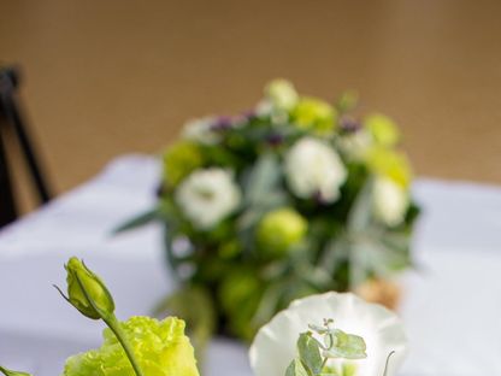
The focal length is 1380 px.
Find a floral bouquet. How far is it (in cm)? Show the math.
Position in the image: (283, 210)
Endpoints: (119, 229), (408, 164)
Apparent size = √((408 − 119)² + (229 − 164)²) = 296 px
Physical size ≈ 33.7 cm
Depth = focal length × physical size ÷ apparent size = 1380 × 33.7 ÷ 296 = 157.1 cm
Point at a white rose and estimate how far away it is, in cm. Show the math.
Position in the image: (345, 319)
Endpoints: (252, 342), (406, 341)
Apparent size = √((406 − 252)² + (342 − 341)²) = 154 px
Physical size ≈ 7.9 cm
Depth = focal length × physical size ÷ apparent size = 1380 × 7.9 ÷ 154 = 70.8 cm
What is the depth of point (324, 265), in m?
1.546
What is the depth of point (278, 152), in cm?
159.2
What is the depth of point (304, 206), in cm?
158.3
